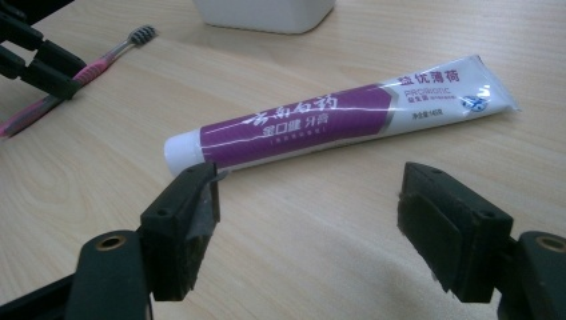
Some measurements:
Q: For a narrow frame that holds only half the photo, left or right, which half should go in so the toothpaste tube is excluded?
A: left
Q: If this photo were flipped top-to-bottom, on which side would the toothpaste tube appear, left or right?
A: right
